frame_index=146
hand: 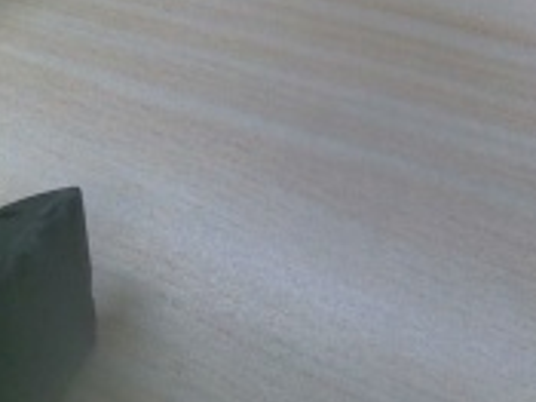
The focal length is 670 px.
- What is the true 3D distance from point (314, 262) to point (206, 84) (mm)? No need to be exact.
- The distance is about 40 millimeters.
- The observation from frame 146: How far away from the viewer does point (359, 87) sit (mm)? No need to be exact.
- 122 millimeters from the camera.
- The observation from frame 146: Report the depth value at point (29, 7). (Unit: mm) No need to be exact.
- Approximately 136 millimeters.
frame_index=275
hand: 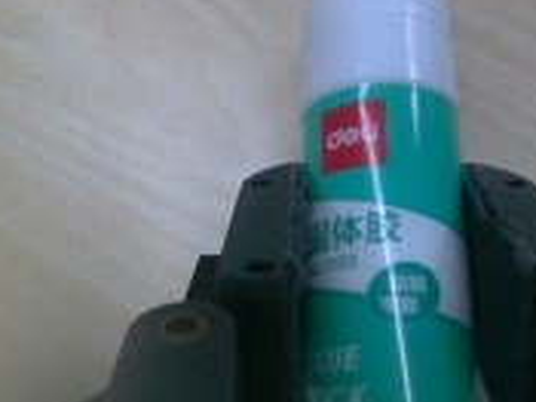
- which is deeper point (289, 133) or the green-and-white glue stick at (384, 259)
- Farther: point (289, 133)
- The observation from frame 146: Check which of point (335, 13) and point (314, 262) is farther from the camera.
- Point (335, 13) is the more distant one.
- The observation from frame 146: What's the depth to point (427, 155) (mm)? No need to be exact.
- Somewhere near 115 millimeters.
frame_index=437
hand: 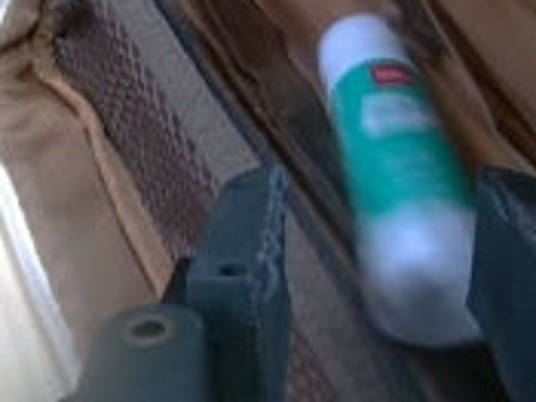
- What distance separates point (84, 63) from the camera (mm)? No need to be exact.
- I'd say 197 millimeters.
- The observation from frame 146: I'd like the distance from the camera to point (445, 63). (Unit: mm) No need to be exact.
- Around 124 millimeters.
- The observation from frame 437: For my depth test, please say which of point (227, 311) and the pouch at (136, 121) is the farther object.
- The farther one is the pouch at (136, 121).
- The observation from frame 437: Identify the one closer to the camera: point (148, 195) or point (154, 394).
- It looks like point (154, 394) is nearer.
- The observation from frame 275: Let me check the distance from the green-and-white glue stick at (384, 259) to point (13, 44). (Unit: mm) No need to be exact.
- Somewhere around 100 millimeters.
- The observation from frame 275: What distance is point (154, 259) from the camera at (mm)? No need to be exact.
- It's 123 millimeters away.
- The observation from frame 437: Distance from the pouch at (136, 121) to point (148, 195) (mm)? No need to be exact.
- They're about 20 millimeters apart.
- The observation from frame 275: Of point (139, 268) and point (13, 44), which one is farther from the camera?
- Point (13, 44) lies farther out.
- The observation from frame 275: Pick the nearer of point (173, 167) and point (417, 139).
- Point (417, 139) is the nearer one.
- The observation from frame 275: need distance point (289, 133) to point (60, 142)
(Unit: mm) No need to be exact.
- Looks like 45 millimeters.
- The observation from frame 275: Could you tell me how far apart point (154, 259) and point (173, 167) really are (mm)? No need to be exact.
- I'd say 18 millimeters.
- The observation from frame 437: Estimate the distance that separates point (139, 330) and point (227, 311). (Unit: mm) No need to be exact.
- Just about 10 millimeters.
